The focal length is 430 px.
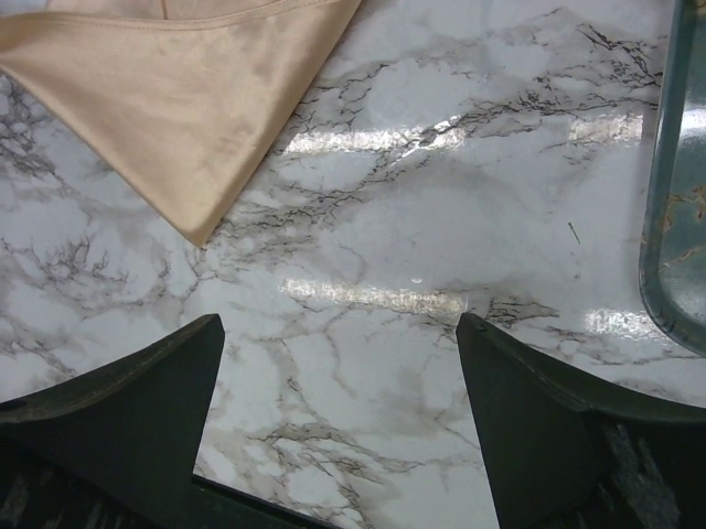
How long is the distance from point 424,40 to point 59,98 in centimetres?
31.6

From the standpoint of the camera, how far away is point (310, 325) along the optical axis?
0.328 meters

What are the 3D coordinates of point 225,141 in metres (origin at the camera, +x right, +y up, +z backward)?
(-0.098, 0.094, -0.323)

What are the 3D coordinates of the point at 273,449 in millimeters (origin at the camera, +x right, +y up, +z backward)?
(-72, -157, -372)

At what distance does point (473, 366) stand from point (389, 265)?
0.165 meters

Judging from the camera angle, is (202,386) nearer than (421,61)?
Yes

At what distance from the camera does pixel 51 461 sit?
6.6 centimetres

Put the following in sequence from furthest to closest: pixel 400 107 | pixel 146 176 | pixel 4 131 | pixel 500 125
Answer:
pixel 4 131 → pixel 146 176 → pixel 400 107 → pixel 500 125

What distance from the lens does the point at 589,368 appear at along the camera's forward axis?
25.2cm

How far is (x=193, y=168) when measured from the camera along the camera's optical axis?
1.109 feet

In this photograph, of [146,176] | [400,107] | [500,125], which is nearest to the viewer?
[500,125]

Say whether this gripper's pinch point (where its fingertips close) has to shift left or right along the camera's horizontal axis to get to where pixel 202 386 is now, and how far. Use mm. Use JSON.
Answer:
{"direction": "left", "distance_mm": 40}

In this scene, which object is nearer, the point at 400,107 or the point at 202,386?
the point at 202,386

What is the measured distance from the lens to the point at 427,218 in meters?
0.274

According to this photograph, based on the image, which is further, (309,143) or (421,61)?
(309,143)

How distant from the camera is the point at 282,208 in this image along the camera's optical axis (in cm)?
31.6

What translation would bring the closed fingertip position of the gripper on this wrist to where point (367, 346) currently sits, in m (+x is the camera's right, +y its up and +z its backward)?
(0.015, -0.038, -0.162)

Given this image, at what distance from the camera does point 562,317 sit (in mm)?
253

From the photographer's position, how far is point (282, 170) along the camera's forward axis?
310 millimetres

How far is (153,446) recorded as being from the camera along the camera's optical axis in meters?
0.099

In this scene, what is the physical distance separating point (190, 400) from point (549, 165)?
21.6 centimetres

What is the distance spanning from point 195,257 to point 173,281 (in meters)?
0.038

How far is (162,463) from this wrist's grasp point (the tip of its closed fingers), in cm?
6.7

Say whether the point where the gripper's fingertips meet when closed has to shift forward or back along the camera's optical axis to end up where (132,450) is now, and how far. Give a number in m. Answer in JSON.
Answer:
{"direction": "back", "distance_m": 0.059}

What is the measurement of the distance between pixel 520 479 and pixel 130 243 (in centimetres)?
38.9

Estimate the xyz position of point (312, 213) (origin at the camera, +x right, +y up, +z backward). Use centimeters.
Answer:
(-3.1, 3.8, -30.7)

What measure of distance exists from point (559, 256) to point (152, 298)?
1.110 ft
